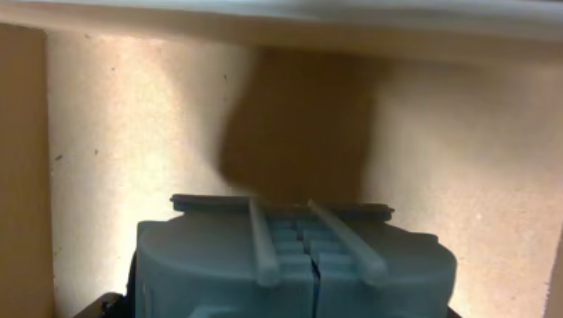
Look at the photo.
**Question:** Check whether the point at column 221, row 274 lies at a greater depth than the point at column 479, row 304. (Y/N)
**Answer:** N

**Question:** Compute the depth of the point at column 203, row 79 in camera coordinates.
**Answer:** approx. 14.8 cm

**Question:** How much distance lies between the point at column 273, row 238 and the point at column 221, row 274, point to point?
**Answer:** approx. 1.8 cm

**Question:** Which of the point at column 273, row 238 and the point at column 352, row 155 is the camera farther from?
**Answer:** the point at column 352, row 155

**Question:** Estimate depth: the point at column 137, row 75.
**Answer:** approx. 14.9 cm

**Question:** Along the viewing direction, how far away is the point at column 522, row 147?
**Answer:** approx. 15.1 cm

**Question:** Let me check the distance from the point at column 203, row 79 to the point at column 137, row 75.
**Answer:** approx. 2.2 cm

